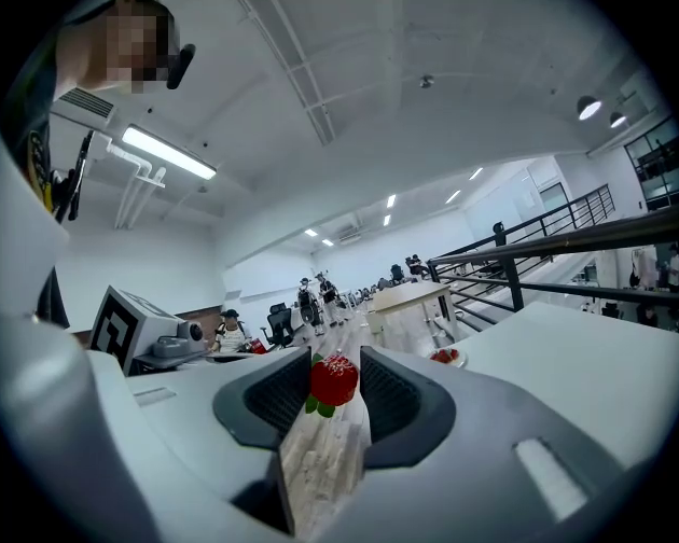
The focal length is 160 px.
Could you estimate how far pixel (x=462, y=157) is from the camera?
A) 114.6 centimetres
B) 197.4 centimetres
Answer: B
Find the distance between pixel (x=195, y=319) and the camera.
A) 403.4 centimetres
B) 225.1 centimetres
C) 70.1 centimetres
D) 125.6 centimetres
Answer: B
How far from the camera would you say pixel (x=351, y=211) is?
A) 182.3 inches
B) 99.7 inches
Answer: B
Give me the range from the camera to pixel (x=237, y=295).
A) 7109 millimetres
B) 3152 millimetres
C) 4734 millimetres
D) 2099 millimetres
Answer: B
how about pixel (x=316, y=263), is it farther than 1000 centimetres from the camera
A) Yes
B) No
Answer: B
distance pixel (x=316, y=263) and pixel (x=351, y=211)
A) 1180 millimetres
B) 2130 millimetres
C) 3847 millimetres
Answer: C
